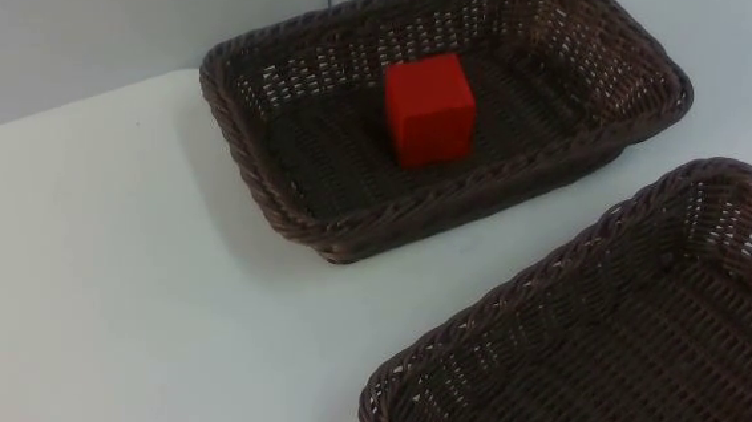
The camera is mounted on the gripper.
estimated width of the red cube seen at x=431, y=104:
5.6cm
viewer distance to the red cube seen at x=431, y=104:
52.8cm
